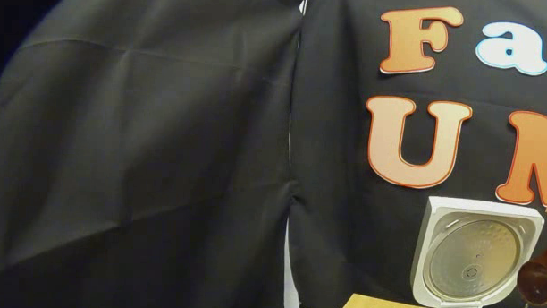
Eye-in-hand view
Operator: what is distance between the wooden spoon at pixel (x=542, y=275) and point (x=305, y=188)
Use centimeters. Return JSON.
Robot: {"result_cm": 81.2}
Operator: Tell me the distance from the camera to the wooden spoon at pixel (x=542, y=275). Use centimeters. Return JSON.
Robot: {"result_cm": 22.4}
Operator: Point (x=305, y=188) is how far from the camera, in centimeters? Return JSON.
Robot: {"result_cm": 99.6}
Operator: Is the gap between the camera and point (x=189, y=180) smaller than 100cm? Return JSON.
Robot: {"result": true}
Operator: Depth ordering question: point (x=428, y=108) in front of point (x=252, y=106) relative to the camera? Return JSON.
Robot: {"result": true}
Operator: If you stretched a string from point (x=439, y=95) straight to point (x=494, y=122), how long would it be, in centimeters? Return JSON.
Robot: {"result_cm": 19.1}
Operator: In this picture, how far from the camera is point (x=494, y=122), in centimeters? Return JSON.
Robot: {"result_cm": 63.0}
